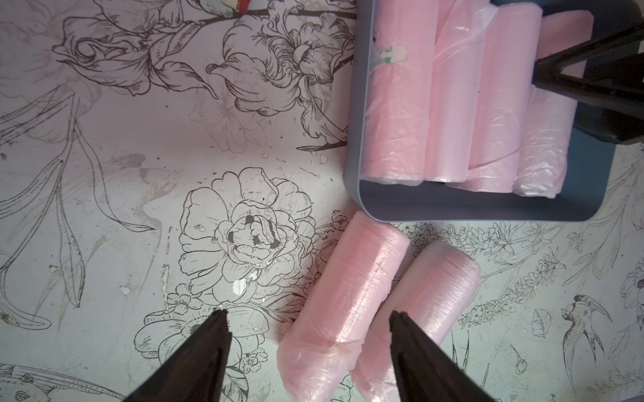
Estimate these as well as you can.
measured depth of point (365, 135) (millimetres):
156
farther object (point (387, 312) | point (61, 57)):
point (387, 312)
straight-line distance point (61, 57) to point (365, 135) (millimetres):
195
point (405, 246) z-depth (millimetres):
167
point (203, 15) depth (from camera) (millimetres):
153
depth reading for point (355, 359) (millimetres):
164
